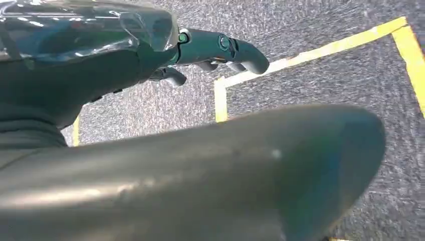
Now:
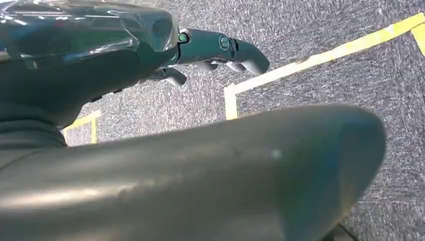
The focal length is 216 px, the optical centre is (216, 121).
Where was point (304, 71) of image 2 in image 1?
[294, 67]
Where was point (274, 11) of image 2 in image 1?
[266, 8]
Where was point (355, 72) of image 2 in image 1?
[341, 69]
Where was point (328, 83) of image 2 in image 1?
[315, 79]
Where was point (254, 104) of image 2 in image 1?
[243, 98]
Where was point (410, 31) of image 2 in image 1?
[391, 34]
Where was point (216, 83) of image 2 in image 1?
[206, 76]
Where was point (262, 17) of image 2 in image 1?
[254, 12]
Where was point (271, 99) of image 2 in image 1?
[261, 93]
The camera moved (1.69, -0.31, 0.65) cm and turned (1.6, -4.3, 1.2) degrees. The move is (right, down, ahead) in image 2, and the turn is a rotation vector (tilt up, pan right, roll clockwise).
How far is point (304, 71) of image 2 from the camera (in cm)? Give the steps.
In image 1: (294, 67)
Lens distortion: small
Without the rotation = (294, 67) rotated by (-1.6, 4.3, -1.2) degrees = (311, 70)
Disparity in x = 311 - 304 = 7 px, too small to triangulate
Depth by eye: about 52.6 cm
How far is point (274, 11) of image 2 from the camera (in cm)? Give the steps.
In image 1: (266, 8)
Lens distortion: small
Without the rotation = (266, 8) rotated by (-1.6, 4.3, -1.2) degrees = (280, 12)
Disparity in x = 280 - 274 = 6 px, too small to triangulate
Depth by eye: about 58.7 cm
